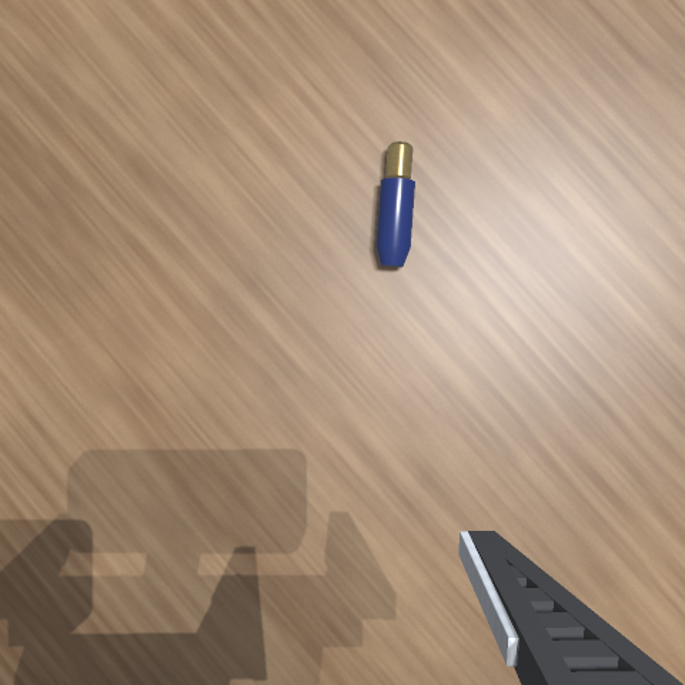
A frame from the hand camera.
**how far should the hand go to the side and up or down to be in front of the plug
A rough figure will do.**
54mm to the right / 38mm up

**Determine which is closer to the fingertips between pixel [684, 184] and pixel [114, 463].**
pixel [114, 463]

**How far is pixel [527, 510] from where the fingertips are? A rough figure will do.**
200mm

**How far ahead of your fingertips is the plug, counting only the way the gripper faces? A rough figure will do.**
179mm

